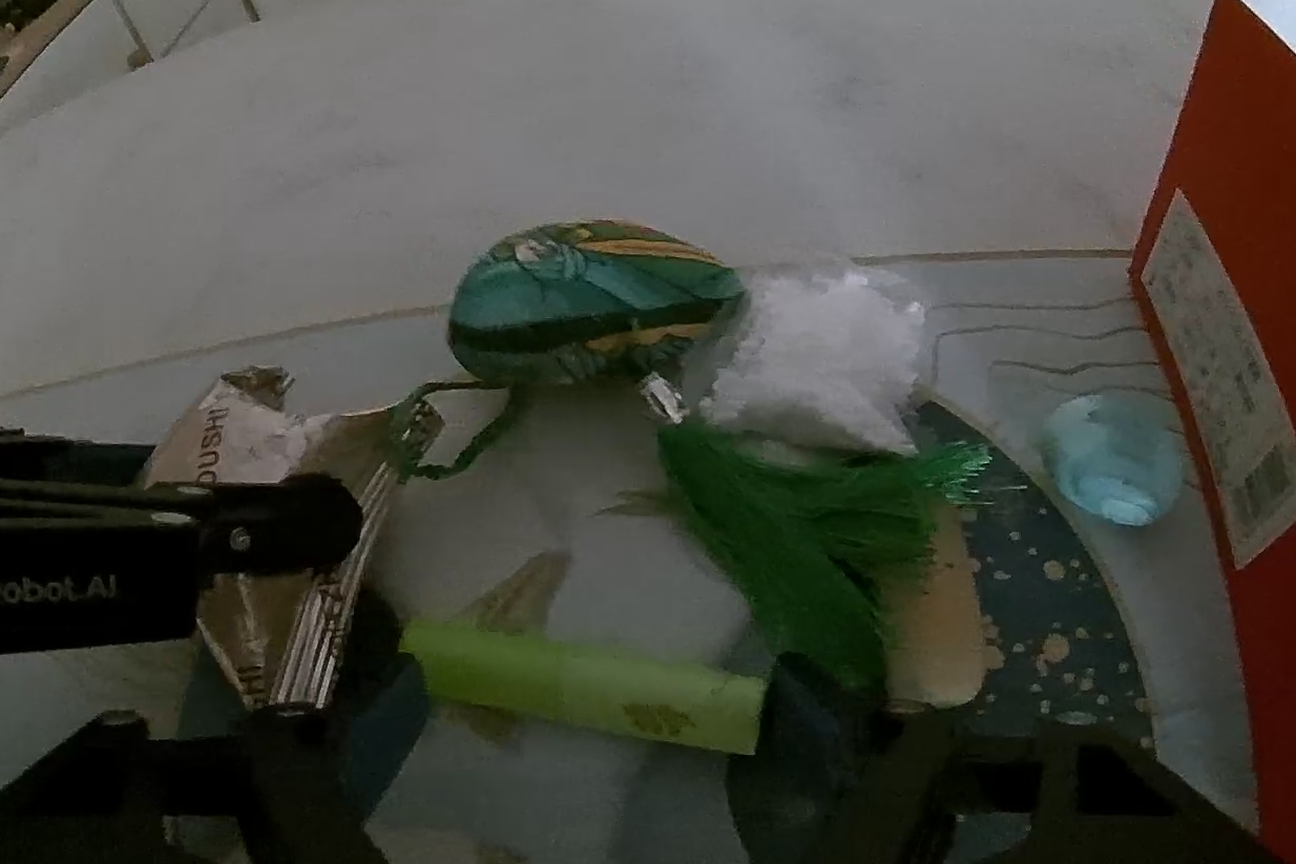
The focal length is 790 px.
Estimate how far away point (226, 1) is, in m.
0.89
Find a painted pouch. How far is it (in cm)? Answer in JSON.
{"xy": [585, 306], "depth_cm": 17.1}
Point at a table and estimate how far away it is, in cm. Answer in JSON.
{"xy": [606, 127], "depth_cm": 28.0}
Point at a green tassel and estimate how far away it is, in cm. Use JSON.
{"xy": [795, 515], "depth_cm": 17.1}
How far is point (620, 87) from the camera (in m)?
0.29
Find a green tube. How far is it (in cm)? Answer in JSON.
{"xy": [585, 689], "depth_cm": 15.4}
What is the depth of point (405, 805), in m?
0.17
